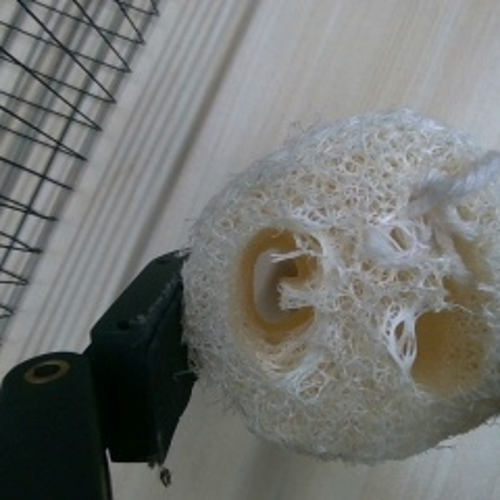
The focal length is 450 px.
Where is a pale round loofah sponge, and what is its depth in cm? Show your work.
Location: (361, 273)
Endpoints: (298, 141), (425, 449)
Apparent size = sqrt((425 - 298)^2 + (449 - 141)^2) = 333 px
Physical size ≈ 5.8 cm
Depth = focal length * physical size / apparent size = 450 * 5.8 / 333 = 7.8 cm
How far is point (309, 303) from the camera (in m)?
0.076
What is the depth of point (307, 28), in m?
0.186
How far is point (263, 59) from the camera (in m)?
0.185
